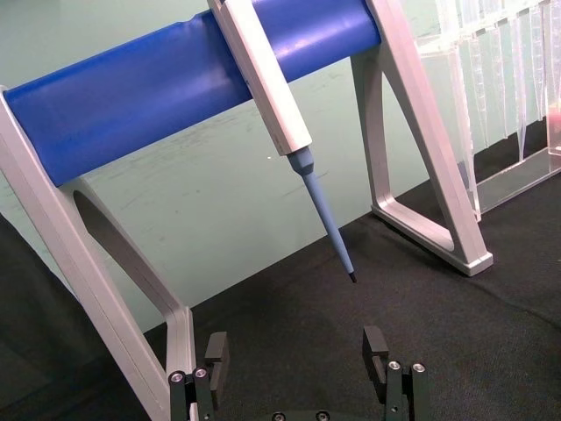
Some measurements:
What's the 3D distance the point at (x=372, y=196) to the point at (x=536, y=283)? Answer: 0.201m
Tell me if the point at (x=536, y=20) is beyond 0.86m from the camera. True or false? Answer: False
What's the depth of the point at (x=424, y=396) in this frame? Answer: 0.131m
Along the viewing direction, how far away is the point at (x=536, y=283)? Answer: 0.258m
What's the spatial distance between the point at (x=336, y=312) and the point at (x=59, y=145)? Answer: 0.248m
